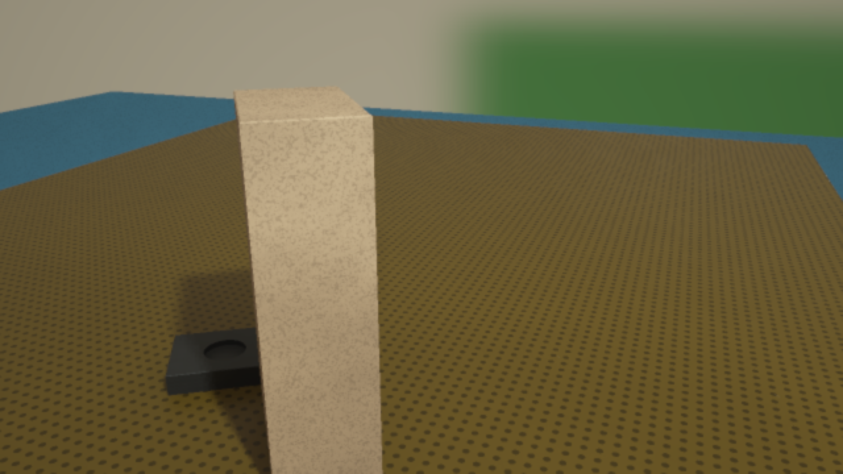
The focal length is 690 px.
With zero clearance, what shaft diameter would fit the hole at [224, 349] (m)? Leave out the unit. 0.031
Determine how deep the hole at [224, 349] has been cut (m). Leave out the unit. 0.004
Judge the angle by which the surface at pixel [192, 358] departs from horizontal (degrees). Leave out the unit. 0
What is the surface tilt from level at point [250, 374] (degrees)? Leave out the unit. 89
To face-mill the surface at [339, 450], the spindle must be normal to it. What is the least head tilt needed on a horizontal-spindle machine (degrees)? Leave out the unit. 0
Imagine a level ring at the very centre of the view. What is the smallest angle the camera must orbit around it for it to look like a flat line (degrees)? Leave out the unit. 20
